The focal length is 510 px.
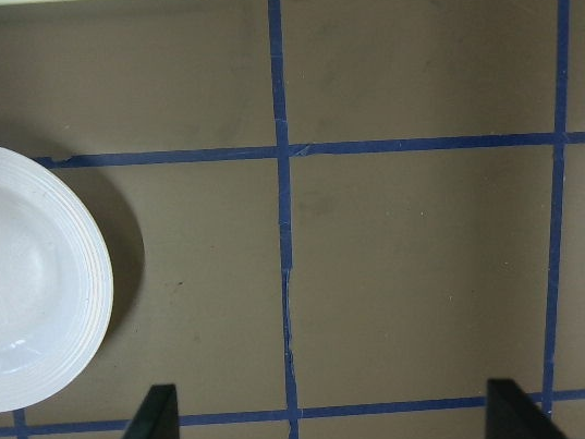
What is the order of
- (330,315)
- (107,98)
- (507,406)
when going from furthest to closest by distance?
(330,315) → (107,98) → (507,406)

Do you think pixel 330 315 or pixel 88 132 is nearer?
pixel 88 132

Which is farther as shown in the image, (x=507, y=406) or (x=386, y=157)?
(x=386, y=157)

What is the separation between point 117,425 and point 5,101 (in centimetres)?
29.7

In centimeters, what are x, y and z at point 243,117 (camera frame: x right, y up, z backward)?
(-4.1, 8.5, -41.7)

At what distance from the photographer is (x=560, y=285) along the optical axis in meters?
0.456

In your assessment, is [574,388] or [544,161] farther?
[574,388]

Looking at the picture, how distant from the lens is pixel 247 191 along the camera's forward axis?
0.428 m

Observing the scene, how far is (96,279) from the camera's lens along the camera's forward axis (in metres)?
0.407

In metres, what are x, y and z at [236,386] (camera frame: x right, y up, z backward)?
(-0.050, -0.150, -0.460)

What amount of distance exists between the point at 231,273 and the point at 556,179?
293 mm

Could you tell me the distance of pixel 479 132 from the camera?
0.427 m

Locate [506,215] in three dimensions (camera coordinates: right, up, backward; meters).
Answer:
(0.186, 0.004, -0.442)

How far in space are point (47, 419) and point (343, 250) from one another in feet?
1.011

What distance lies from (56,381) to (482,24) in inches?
18.03

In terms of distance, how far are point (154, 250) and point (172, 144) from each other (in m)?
0.092

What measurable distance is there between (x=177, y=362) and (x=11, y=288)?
15.4 centimetres

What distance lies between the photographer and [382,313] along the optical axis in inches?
17.85

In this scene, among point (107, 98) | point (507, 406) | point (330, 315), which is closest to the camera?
point (507, 406)

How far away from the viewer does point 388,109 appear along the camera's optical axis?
1.381 ft

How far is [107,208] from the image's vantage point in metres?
0.426

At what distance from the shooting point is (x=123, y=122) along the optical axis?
41.4 cm

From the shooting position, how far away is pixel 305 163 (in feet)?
1.399
